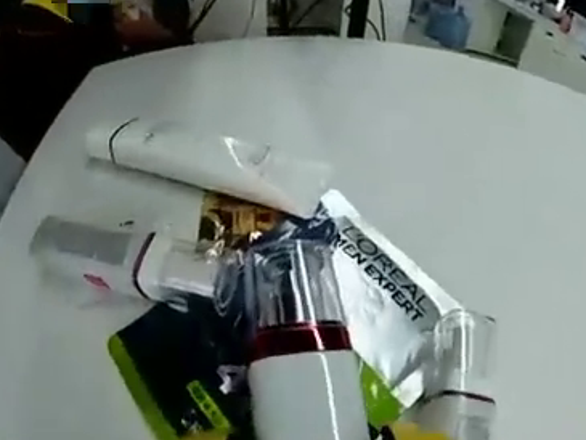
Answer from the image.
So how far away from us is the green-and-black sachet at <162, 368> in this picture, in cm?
13.7
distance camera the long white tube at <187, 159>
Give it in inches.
8.2
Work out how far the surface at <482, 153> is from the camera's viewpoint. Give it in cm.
27.1
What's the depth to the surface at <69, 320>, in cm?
15.3
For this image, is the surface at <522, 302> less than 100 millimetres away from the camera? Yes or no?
no
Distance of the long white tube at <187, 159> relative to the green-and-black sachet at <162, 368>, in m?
0.127
